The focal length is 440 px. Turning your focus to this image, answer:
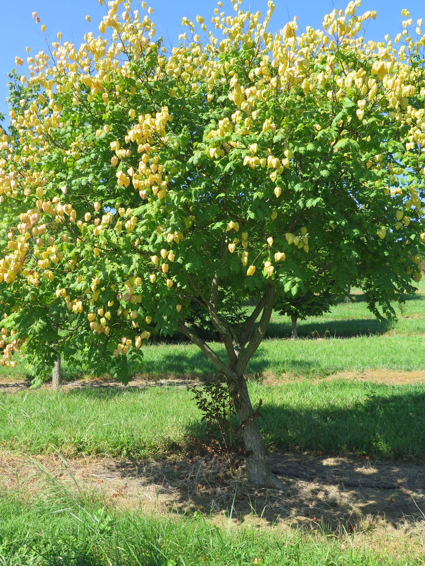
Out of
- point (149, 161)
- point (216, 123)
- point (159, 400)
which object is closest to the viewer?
point (149, 161)

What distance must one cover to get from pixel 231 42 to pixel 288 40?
174 centimetres

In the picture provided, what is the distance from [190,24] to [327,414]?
6.96 m

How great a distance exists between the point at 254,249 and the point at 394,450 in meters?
4.77

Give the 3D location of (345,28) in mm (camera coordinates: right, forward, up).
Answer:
(1245, 4138, 2398)

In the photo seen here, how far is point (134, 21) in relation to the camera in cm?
462

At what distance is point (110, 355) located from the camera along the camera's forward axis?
4.76 m

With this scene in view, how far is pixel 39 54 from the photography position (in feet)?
17.2

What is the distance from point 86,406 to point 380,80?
744cm

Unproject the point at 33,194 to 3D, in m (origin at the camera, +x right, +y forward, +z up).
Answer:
(-2.01, 4.92, 1.00)

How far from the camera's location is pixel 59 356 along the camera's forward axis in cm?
999

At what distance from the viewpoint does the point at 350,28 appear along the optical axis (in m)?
4.22

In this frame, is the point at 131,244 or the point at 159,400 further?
the point at 159,400

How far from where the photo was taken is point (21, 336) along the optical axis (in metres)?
4.63

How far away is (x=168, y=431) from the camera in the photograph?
7470 mm

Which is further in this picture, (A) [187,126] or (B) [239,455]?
(B) [239,455]

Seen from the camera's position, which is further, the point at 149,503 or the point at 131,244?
the point at 149,503

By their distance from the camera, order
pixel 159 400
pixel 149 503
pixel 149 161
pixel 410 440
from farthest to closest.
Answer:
pixel 159 400 > pixel 410 440 > pixel 149 503 > pixel 149 161

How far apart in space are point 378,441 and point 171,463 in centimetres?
335

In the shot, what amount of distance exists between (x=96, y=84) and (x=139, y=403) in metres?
6.53

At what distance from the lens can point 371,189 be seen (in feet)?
14.8

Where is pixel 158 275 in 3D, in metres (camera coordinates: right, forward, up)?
(-0.52, 4.22, 0.07)

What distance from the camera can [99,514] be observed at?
172 inches
